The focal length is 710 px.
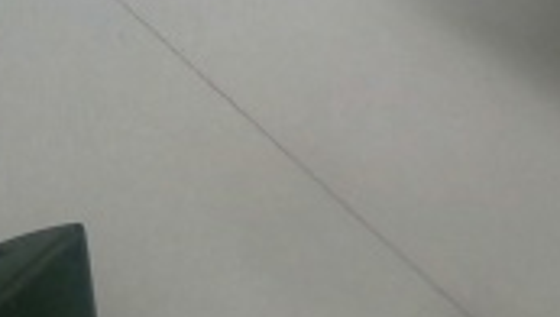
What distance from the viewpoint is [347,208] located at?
0.587ft

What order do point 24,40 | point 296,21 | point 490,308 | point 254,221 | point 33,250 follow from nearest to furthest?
1. point 33,250
2. point 490,308
3. point 254,221
4. point 296,21
5. point 24,40

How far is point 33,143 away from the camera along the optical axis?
21.5cm

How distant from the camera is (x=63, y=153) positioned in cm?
21.1

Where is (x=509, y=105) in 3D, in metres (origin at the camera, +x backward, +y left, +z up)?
(-0.183, -0.061, 0.014)

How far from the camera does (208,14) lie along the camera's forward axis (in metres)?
0.22

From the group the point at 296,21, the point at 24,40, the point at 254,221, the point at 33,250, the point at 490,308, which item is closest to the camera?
the point at 33,250

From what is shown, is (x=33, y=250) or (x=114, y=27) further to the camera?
(x=114, y=27)

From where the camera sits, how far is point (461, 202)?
172mm

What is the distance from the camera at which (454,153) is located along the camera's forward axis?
18.0cm

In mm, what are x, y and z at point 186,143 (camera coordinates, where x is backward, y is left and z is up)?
(-202, 25, 4)

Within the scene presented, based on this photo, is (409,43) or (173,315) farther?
(409,43)

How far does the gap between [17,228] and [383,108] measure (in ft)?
0.34

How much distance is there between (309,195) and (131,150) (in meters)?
0.06

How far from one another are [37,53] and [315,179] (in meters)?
0.10

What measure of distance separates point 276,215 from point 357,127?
32 millimetres

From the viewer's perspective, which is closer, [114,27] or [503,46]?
[503,46]

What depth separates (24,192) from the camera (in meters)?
0.21

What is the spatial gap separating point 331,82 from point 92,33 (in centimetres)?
8.1

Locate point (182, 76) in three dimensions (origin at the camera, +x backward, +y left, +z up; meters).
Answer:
(-0.214, 0.027, 0.024)

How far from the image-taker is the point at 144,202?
0.642ft

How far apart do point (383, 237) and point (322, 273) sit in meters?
0.02

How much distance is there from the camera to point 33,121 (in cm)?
21.9
